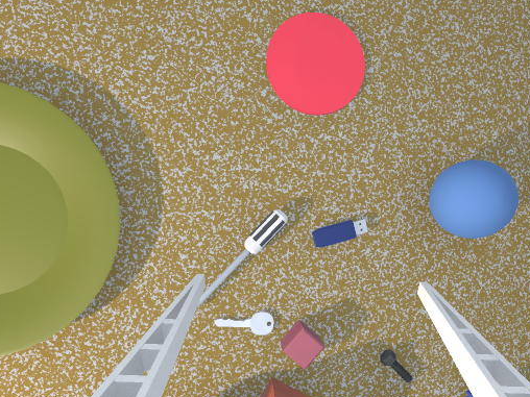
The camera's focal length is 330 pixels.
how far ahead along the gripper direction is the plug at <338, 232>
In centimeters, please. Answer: approx. 16.5 cm
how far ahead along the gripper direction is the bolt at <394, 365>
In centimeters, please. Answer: approx. 12.7 cm
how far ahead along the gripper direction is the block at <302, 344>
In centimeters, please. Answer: approx. 11.3 cm
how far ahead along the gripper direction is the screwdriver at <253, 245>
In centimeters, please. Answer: approx. 14.6 cm
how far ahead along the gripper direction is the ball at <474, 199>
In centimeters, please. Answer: approx. 13.8 cm
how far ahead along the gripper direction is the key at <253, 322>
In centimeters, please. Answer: approx. 13.3 cm
